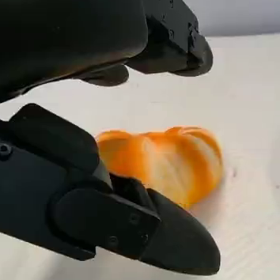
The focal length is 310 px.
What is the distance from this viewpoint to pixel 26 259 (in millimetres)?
215

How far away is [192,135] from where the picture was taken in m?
0.211

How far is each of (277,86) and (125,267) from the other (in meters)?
0.246

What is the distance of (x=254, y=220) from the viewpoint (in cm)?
20.4

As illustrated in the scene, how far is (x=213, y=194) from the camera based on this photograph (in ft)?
0.751

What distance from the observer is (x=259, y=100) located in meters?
0.315

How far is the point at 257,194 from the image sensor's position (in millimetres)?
219

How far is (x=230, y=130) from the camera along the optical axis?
28.6 cm

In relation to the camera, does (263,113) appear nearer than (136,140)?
No

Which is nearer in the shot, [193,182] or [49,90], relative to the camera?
[193,182]

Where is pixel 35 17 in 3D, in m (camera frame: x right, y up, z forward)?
(-0.020, 0.024, 0.061)

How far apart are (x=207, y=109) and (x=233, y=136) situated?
53 mm

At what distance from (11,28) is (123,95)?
323mm

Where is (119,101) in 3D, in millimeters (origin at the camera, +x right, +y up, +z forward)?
(-23, 46, 369)

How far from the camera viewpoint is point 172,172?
195 mm

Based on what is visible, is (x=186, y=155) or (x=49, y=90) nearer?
(x=186, y=155)

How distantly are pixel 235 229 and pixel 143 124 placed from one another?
15.3 cm
